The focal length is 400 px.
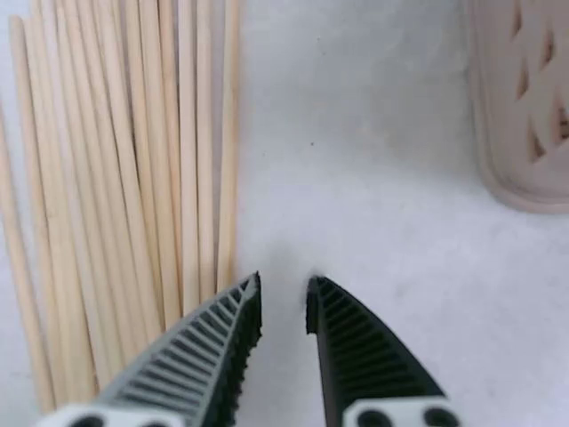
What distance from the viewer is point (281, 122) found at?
0.496 ft

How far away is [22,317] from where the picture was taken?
167mm

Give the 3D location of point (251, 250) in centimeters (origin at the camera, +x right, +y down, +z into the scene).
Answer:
(-1.2, 1.4, 15.0)

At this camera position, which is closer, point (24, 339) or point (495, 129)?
point (495, 129)

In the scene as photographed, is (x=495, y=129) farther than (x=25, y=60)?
No

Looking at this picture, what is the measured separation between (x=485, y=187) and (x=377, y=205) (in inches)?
1.37

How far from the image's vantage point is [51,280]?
165 millimetres

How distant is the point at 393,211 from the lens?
13.8 cm

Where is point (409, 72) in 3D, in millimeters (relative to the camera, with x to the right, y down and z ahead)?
(44, -50, 141)

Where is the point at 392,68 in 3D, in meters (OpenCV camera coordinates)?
(0.038, -0.052, 0.143)

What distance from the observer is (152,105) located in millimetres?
163

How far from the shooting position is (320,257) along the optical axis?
0.470 ft

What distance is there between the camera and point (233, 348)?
3.93 inches

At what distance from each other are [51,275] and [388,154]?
5.59 inches

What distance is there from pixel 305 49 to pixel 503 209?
90 millimetres

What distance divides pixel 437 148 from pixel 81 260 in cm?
14.2

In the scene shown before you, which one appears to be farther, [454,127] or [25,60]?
[25,60]

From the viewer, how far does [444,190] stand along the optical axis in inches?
5.28

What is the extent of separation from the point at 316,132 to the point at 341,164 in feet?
0.05

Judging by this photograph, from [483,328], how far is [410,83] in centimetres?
8.5

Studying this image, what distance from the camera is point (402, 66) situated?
14.2 cm
